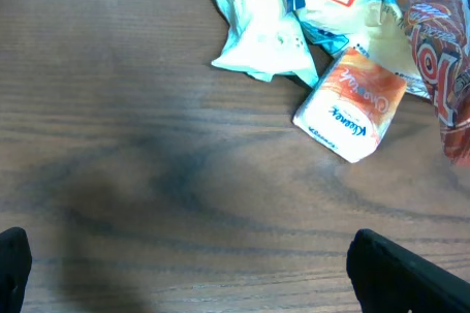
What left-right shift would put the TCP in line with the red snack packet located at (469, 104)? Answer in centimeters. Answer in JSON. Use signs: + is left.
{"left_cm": -13.5}
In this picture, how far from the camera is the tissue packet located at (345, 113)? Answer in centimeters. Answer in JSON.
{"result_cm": 23.3}
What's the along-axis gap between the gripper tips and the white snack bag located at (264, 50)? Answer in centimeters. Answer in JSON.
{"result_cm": 17.9}
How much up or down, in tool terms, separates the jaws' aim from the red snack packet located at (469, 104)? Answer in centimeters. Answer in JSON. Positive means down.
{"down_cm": -1.4}
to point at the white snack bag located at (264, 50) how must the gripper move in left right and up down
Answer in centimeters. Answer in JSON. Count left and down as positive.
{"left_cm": -5.9, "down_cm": -1.6}
